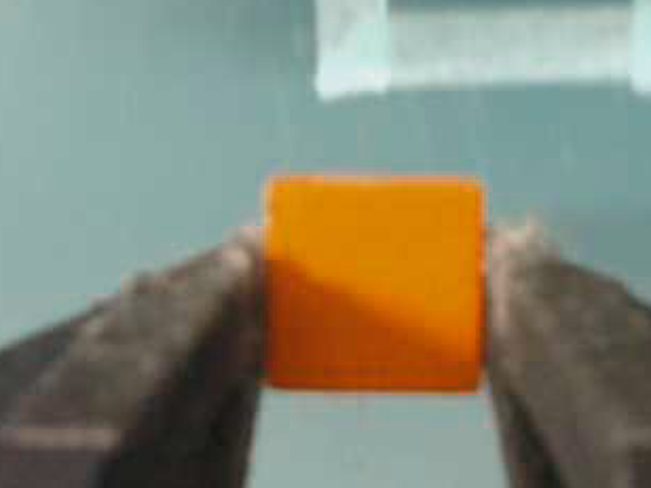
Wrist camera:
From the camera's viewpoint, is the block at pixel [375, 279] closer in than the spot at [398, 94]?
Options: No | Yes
Yes
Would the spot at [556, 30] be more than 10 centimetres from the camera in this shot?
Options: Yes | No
Yes
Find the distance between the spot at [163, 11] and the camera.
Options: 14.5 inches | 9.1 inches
9.1 inches
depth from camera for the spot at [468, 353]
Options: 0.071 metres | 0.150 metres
0.150 metres
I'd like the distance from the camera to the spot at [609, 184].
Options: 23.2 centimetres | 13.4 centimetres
23.2 centimetres
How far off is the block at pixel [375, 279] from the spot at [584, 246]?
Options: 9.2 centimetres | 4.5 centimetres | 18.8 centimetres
9.2 centimetres
